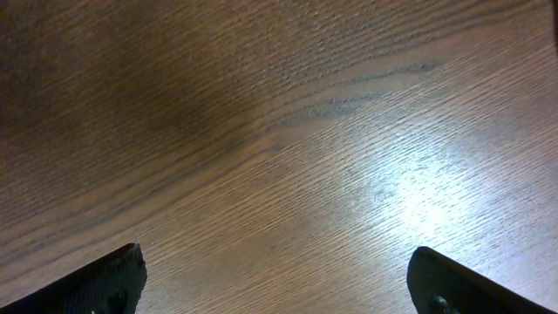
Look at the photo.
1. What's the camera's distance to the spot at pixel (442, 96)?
161 millimetres.
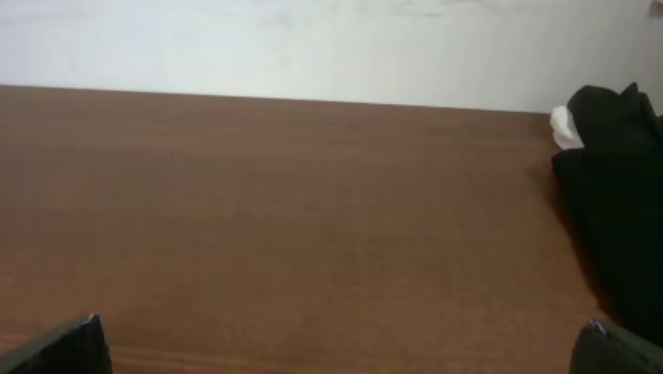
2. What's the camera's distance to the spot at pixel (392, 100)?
626 millimetres.
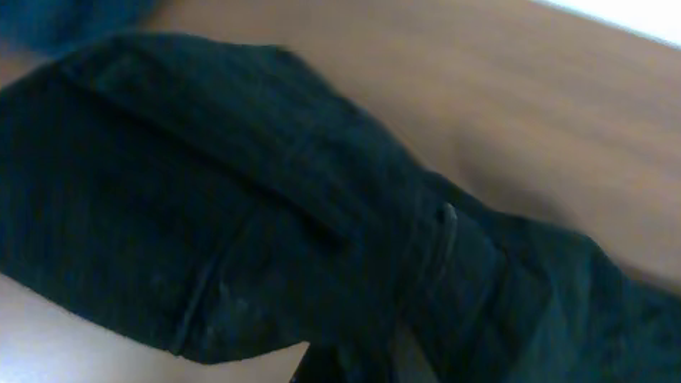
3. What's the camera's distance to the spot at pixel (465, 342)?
327 millimetres.
